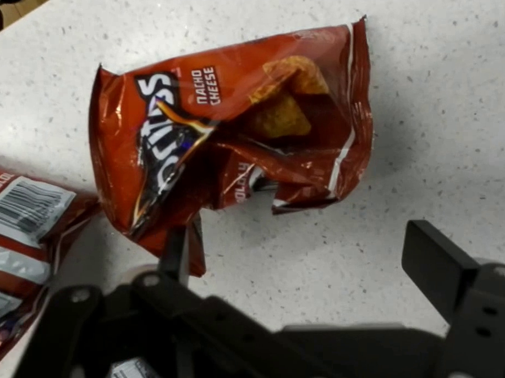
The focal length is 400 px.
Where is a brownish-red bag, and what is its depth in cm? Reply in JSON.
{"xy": [235, 118], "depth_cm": 17.3}
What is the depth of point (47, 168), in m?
0.244
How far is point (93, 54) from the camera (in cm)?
22.9
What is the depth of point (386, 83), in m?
0.222
